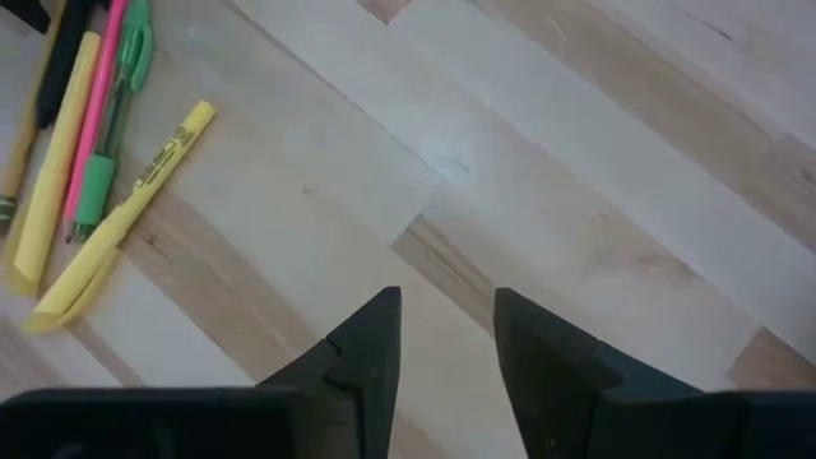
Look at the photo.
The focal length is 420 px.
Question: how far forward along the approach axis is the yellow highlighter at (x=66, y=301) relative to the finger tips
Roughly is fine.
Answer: 7 cm

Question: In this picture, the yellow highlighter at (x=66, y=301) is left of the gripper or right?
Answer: left

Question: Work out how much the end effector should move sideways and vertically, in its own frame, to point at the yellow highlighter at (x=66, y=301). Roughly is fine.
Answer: left 17 cm, down 4 cm

